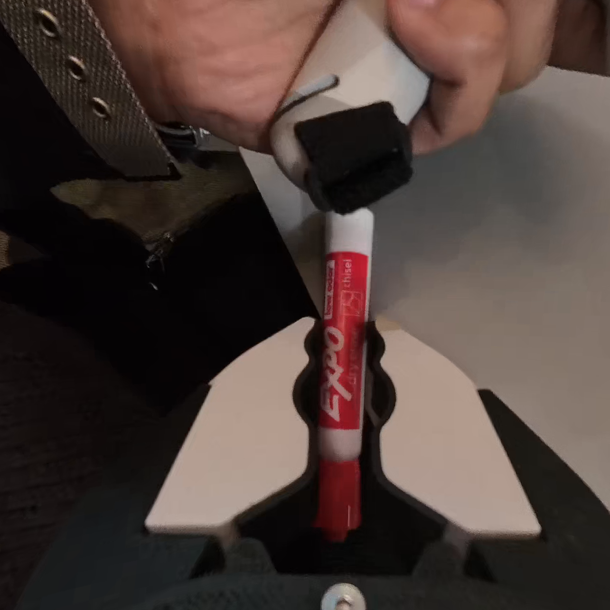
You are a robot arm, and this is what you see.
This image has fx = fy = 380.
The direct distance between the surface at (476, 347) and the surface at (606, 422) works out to 5.2 centimeters.
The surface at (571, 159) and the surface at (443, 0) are 10.5 centimeters apart.
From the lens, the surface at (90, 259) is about 25.6 centimeters away.
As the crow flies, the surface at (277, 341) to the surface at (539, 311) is 10.1 centimeters.
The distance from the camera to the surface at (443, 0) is 8.1 centimeters.
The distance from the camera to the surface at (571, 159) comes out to 14.9 centimeters.
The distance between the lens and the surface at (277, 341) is 11.5 centimeters.
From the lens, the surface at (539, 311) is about 13.8 centimeters away.
